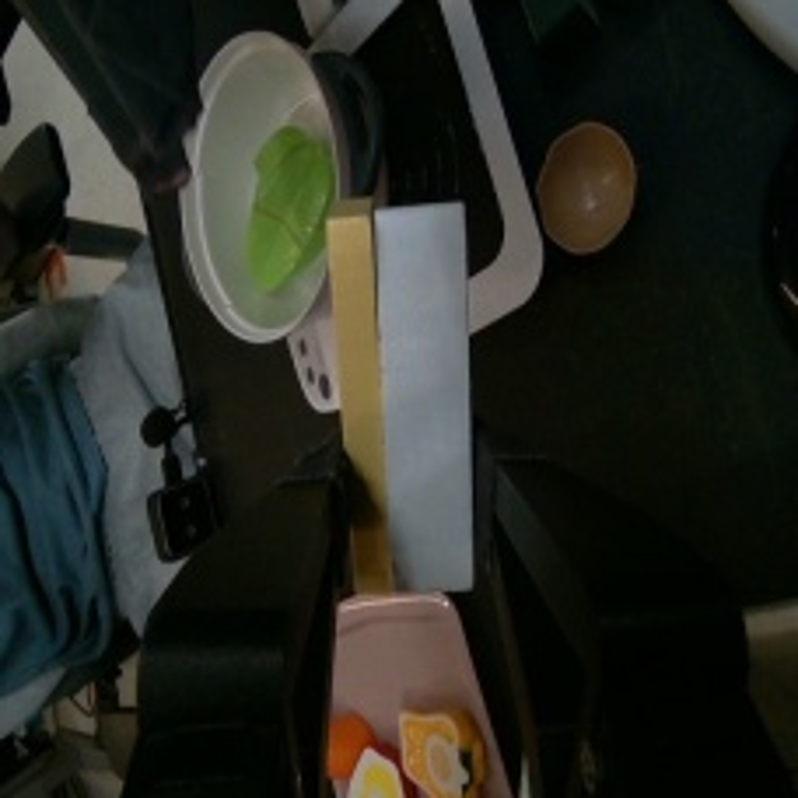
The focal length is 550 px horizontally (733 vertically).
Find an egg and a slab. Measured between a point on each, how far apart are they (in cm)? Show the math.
Egg: at (586, 190), depth ≈ 25.6 cm
Slab: at (404, 379), depth ≈ 12.2 cm
Gap in the image plane ≈ 11.4 cm
Depth gap = 25.6 - 12.2 = 13.4 cm
Straight-line distance = √(gap in the image plane² + depth gap²) = √(11.4² + 13.4²) = 17.6 cm
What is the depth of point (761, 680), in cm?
25.2
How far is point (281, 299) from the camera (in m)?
0.312
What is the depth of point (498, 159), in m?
0.263
